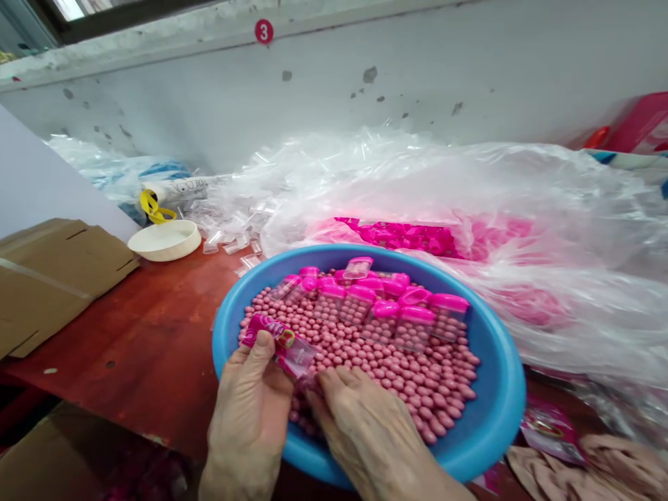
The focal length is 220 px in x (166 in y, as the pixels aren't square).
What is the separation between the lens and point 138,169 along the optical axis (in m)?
0.511

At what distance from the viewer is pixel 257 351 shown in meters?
0.177

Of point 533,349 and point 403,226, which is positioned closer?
point 533,349

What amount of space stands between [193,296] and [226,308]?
0.666 ft

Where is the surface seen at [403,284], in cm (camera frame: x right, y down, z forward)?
(9.8, 6.6, 35.2)

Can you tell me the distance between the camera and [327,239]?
416 millimetres

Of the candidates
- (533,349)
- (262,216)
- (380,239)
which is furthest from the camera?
(262,216)

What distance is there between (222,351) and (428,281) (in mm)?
301

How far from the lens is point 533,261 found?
0.351 m

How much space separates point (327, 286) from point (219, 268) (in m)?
0.290

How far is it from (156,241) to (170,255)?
15.7 cm

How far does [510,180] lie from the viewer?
1.113 ft

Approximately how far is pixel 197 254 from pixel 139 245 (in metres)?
0.197

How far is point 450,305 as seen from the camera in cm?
31.9

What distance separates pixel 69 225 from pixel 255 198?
1.280 ft

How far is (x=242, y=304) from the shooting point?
11.80 inches

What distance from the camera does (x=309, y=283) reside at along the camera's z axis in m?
0.318

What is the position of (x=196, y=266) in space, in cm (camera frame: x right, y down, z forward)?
(-33.2, 5.1, 47.9)

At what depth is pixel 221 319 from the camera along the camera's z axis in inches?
10.11

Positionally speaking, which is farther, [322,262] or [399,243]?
[399,243]

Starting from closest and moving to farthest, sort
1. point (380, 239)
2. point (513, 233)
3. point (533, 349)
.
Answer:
1. point (533, 349)
2. point (513, 233)
3. point (380, 239)

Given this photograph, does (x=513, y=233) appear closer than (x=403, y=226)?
Yes

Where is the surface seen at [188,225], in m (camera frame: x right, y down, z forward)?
(-0.399, -0.094, 0.540)
